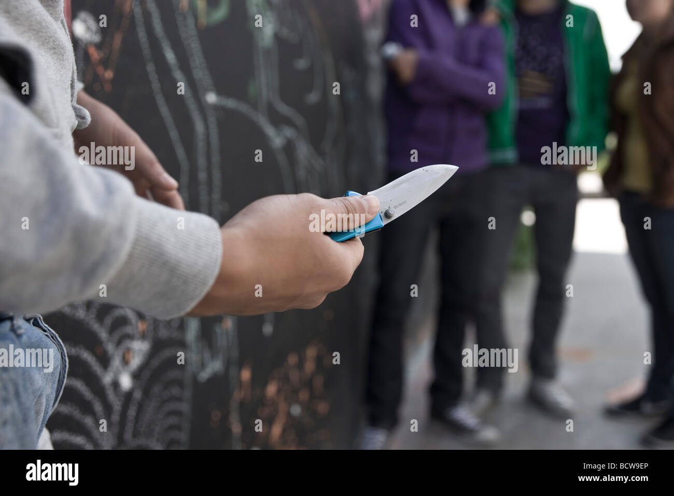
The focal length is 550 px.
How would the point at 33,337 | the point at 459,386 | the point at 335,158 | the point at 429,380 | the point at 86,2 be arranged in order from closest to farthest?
the point at 33,337, the point at 86,2, the point at 335,158, the point at 459,386, the point at 429,380

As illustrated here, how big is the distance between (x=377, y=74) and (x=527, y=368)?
2.17 meters

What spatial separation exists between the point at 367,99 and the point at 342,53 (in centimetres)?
48

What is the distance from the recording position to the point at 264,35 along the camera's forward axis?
188 cm

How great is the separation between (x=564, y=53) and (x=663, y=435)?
80.2 inches

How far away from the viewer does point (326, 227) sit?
811 millimetres

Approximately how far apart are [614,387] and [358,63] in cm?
252

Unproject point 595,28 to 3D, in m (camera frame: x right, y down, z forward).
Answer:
(1.42, -1.20, 2.99)

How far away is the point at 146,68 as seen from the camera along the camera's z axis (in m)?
1.39

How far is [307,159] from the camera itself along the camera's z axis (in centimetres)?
224

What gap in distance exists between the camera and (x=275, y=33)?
1.95 m

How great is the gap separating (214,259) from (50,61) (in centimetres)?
38

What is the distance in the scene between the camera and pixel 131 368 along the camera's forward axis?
1.38 metres

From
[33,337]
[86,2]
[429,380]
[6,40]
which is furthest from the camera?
[429,380]

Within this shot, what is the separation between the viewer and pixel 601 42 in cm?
299

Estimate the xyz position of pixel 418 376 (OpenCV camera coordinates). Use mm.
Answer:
(545, 863, 3676)

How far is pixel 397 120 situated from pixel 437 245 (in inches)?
29.6

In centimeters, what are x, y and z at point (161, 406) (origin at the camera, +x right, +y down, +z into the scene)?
(-48, 43, 149)

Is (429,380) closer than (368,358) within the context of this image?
No

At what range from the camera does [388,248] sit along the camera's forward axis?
2715 mm

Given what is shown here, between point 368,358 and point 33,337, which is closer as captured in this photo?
point 33,337

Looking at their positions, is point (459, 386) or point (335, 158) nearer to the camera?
point (335, 158)

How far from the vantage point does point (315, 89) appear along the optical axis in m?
2.29
